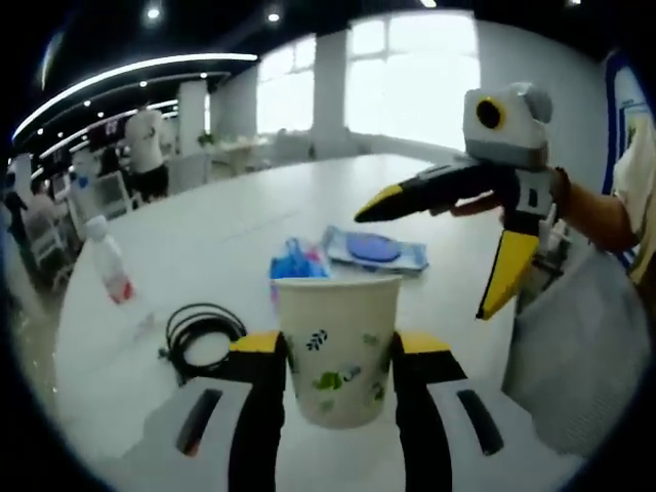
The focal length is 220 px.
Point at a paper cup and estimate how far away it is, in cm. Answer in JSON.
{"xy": [335, 323], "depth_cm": 8.7}
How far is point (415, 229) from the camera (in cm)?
52.8
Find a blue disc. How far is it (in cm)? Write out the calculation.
Position in the image: (365, 246)
Edge pixels: (347, 245), (400, 249)
Size in the image = sqrt((400 - 347)^2 + (249 - 245)^2) = 53 px
Actual size: about 10.6 cm
Depth = focal length * actual size / size in the image = 220 * 10.6 / 53 = 44.0 cm
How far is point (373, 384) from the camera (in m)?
0.09
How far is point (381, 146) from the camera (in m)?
2.46
